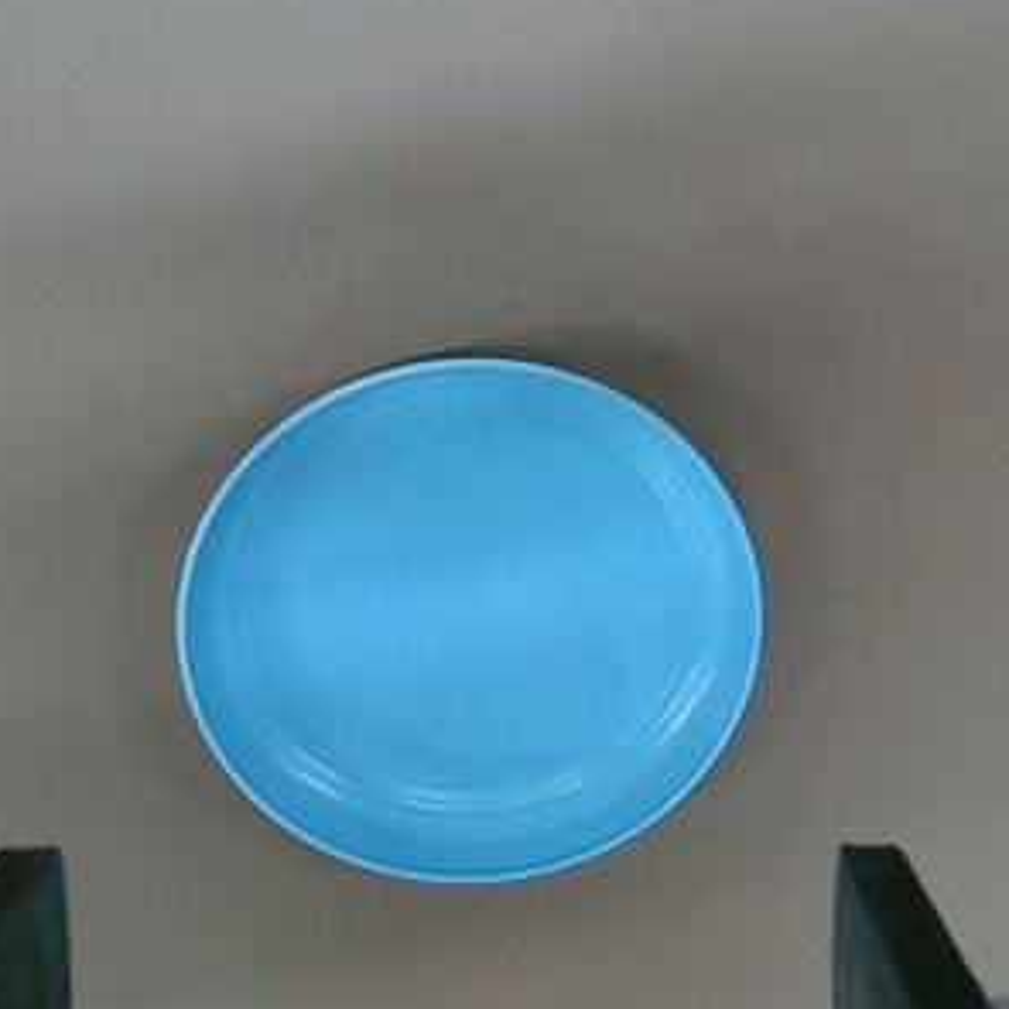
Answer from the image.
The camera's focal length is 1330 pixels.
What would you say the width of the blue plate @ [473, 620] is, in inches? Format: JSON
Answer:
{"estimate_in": 7.8}
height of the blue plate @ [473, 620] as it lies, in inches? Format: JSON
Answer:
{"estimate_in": 0.8}
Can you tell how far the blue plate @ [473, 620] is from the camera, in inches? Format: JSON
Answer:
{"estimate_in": 18.5}
